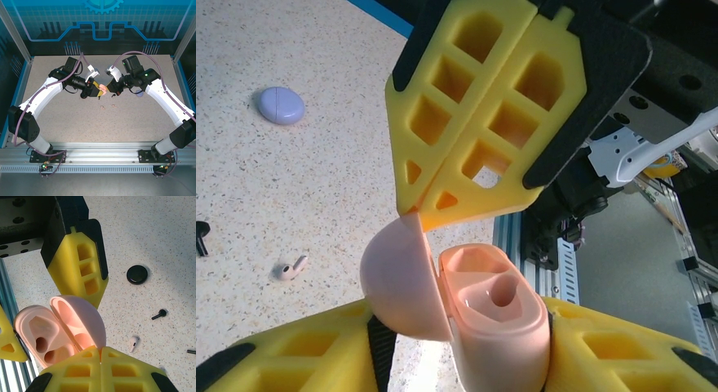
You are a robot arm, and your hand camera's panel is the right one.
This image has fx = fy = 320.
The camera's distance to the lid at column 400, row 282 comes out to 3 inches.
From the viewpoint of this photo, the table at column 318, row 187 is 14 inches away.
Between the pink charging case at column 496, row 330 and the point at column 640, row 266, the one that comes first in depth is the pink charging case at column 496, row 330.
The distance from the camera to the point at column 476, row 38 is 3 inches.
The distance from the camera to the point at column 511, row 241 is 19 inches.
